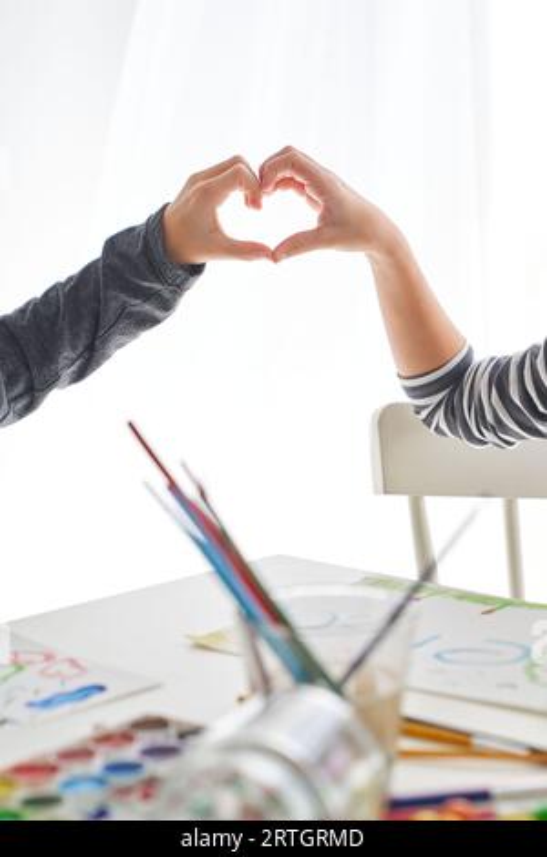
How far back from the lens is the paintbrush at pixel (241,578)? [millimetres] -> 738 millimetres
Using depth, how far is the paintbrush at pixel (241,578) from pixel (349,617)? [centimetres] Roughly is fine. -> 9 centimetres
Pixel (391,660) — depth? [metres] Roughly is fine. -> 0.74 metres
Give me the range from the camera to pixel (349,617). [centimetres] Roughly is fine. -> 80 centimetres
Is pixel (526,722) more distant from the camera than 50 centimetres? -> yes
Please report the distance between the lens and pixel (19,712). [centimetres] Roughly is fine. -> 85 centimetres
